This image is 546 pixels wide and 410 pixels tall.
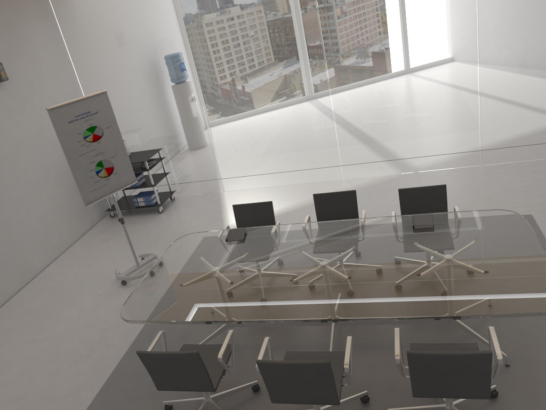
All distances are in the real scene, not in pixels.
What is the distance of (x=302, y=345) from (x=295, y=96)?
12.4 ft

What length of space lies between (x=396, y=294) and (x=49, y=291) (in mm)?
4324

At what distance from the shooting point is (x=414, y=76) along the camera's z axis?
6109 millimetres

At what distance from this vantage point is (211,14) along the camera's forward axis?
249 inches

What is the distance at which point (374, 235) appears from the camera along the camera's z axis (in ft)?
12.6

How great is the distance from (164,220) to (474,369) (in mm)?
5200

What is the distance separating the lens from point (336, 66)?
6270 mm

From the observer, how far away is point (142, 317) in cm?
343

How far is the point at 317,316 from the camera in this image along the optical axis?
3.05m

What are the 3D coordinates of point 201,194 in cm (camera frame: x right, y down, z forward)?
(-115, -18, 759)

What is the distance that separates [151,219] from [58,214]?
49.6 inches

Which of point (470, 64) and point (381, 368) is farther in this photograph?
point (470, 64)

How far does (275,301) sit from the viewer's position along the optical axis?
10.8 feet

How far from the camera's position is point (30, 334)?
4.86m

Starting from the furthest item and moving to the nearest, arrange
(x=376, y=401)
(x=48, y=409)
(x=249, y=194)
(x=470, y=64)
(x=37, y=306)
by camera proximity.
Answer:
(x=249, y=194)
(x=470, y=64)
(x=37, y=306)
(x=48, y=409)
(x=376, y=401)

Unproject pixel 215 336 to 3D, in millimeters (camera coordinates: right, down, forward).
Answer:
(-495, 1125, 4047)

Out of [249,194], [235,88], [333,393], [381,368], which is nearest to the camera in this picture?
[333,393]

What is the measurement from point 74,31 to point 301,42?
333 cm

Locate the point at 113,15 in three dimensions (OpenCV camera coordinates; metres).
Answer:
(-2.23, -2.65, 6.62)

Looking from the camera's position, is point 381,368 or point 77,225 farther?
point 77,225

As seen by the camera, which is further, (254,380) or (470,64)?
(470,64)

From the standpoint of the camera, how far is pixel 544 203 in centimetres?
520

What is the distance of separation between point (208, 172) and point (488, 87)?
13.5 feet
